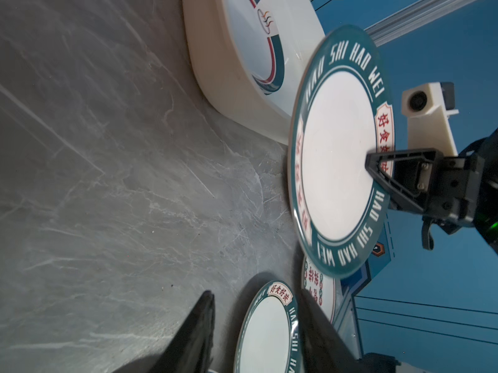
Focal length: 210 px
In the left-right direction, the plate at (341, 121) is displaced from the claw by 7 centimetres to the right.
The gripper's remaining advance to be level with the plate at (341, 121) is 11 centimetres.
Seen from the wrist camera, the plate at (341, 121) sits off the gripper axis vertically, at 5 centimetres up.
